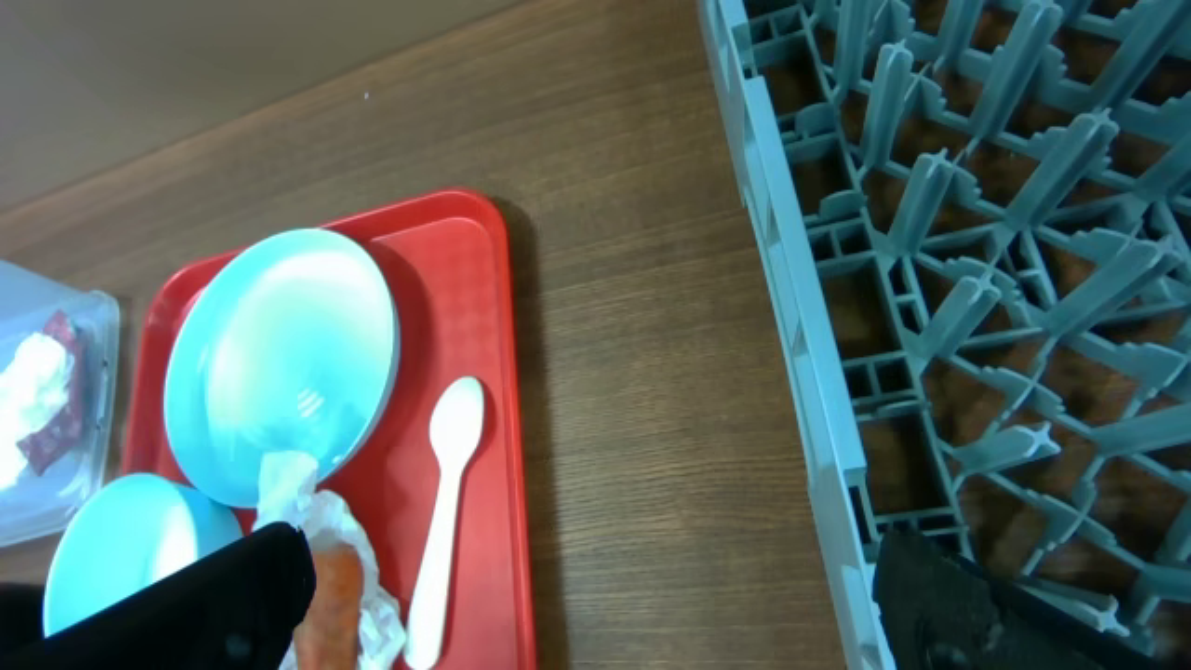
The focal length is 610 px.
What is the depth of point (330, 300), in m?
0.409
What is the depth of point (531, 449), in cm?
33.7
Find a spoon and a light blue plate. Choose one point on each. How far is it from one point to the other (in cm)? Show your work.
Spoon: at (456, 419), depth ~ 34.6 cm
Light blue plate: at (283, 360), depth ~ 40.8 cm
Offset across the image ~ 13.5 cm
Depth offset = 40.8 - 34.6 = 6.2 cm
Straight-line distance = sqrt(offset across the image**2 + depth offset**2) = sqrt(13.5**2 + 6.2**2) = 14.9 cm
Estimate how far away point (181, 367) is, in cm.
42.2
